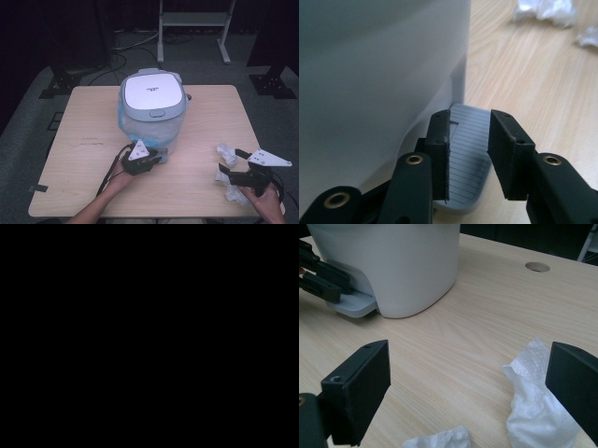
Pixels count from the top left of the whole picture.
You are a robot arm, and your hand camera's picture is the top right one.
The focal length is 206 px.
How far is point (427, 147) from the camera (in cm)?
7.3
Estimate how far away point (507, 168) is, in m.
0.075
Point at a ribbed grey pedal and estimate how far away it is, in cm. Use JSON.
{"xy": [467, 160], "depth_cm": 10.7}
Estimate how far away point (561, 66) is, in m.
0.218
